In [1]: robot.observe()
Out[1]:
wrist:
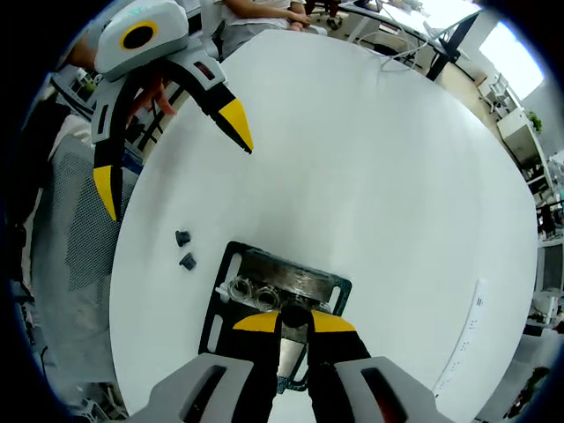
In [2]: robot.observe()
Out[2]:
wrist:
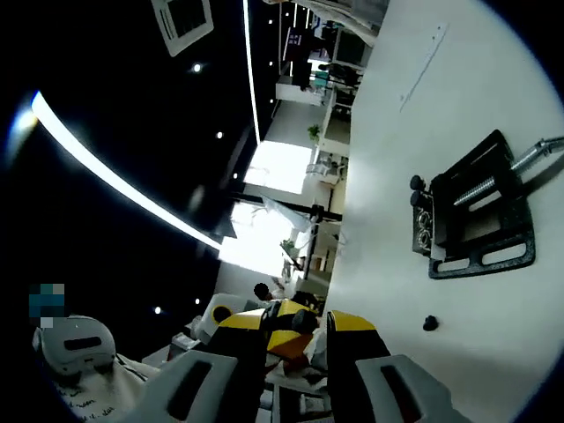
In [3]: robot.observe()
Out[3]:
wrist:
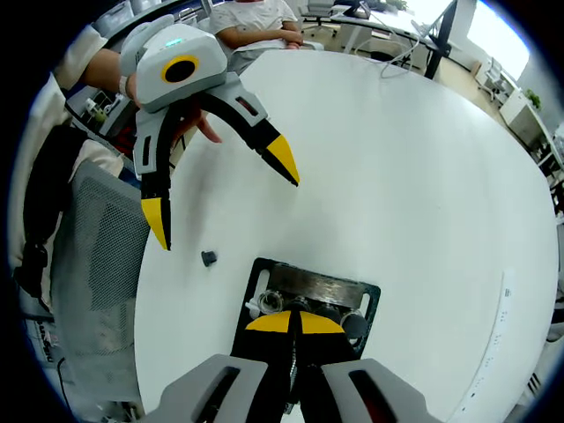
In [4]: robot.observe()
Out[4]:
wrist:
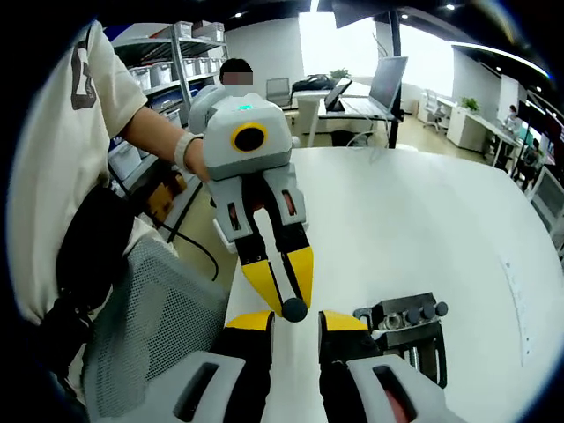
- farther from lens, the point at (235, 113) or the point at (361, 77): the point at (361, 77)
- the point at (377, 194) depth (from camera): 387 millimeters
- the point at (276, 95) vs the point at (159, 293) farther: the point at (276, 95)
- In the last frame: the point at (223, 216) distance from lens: 150 millimeters
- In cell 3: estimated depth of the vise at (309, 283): 145 millimeters
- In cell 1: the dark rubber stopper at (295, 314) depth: 113 millimeters
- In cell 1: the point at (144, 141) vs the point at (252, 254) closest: the point at (252, 254)
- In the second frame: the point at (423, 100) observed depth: 222 millimeters
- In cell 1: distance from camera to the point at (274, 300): 135 millimeters
